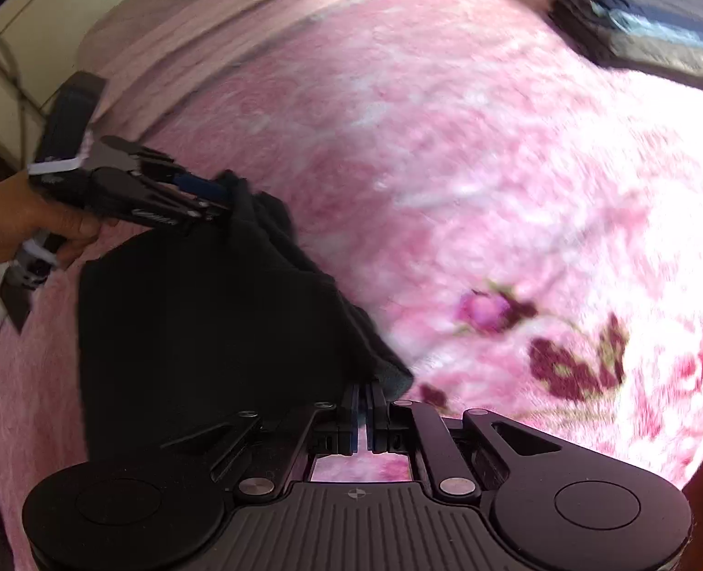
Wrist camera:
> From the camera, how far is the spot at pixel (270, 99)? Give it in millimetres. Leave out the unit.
409
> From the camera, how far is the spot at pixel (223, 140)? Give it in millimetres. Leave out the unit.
393
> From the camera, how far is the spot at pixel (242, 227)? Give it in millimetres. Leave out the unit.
246
